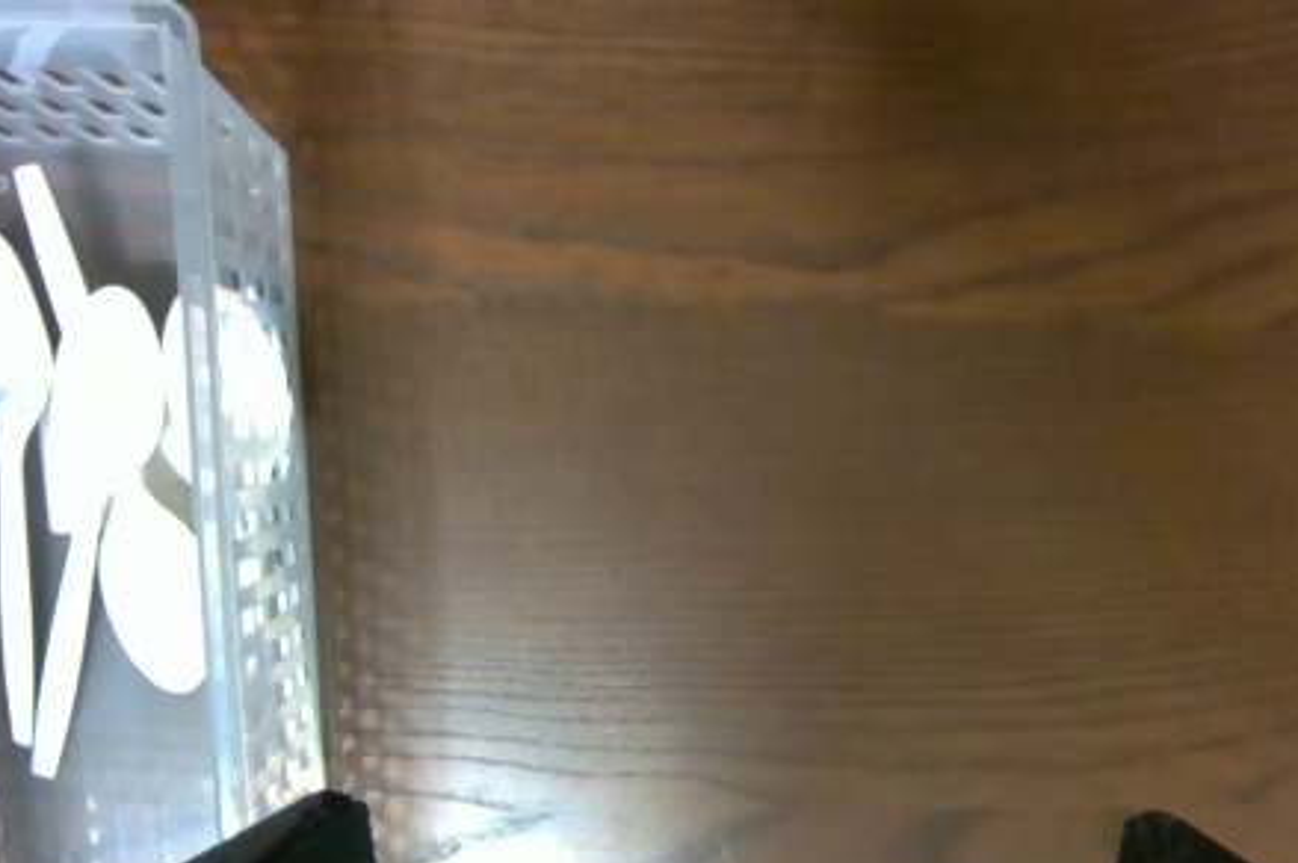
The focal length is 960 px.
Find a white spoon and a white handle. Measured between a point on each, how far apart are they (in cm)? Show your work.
White spoon: pixel (104, 400), depth ≈ 30.3 cm
White handle: pixel (78, 574), depth ≈ 31.3 cm
Gap across the image ≈ 5.8 cm
Depth gap = 31.3 − 30.3 = 1.0 cm
Total distance = √(gap across the image² + depth gap²) = √(5.8² + 1.0²) = 5.9 cm
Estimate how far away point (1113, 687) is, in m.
0.359
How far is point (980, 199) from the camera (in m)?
0.335
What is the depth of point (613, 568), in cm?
33.9
